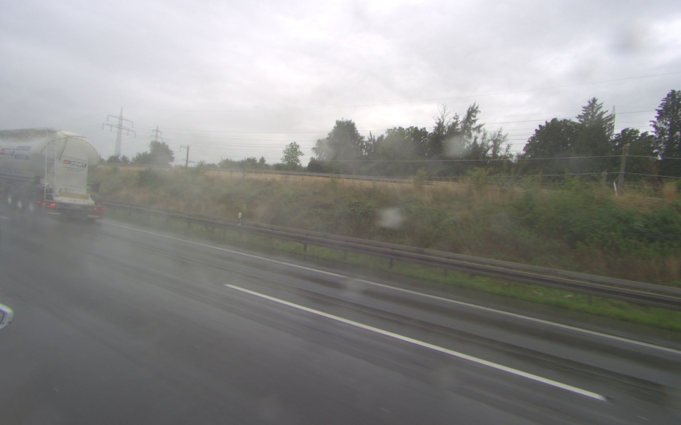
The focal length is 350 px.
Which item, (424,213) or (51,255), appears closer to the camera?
(51,255)

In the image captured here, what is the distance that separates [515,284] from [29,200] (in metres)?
18.3

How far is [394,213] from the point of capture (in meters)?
18.2

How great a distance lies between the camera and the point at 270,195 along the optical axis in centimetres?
2410

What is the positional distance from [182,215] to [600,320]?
2317cm

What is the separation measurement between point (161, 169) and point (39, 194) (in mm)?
19264

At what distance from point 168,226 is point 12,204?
6.33 metres

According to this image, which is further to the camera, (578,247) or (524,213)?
(524,213)

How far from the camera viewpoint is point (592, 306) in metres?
9.28

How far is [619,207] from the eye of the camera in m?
13.7

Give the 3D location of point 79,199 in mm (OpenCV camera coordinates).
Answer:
(-11220, -941, 14970)

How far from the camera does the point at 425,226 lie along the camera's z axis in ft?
53.3

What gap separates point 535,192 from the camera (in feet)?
49.6

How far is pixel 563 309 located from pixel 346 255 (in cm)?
720

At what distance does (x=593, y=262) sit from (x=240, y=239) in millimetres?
14360

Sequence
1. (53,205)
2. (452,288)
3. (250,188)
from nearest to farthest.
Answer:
(452,288) → (53,205) → (250,188)

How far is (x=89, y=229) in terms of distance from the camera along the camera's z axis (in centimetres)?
1527

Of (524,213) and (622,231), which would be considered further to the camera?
(524,213)

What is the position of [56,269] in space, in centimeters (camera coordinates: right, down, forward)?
(-1178, 190, 1447)

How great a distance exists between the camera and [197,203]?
24369 mm

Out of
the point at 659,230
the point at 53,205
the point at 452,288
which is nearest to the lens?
the point at 452,288

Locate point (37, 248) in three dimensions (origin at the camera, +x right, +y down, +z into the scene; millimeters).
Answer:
(-12241, 1019, 14050)

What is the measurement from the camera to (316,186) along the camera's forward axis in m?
24.4
